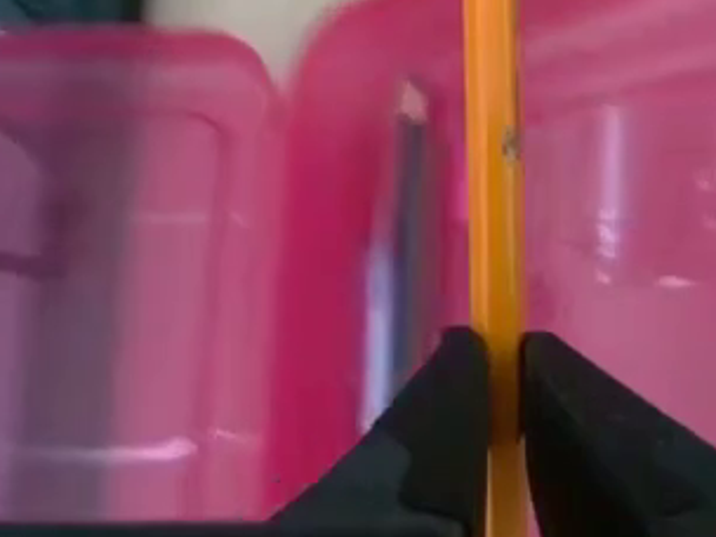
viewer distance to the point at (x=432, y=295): 21.3 centimetres
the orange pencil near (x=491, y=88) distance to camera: 9.8 centimetres
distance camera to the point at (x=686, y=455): 6.7 centimetres
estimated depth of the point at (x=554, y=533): 8.5 centimetres
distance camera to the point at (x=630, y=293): 20.0 centimetres
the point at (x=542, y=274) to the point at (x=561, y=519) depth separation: 12.6 centimetres
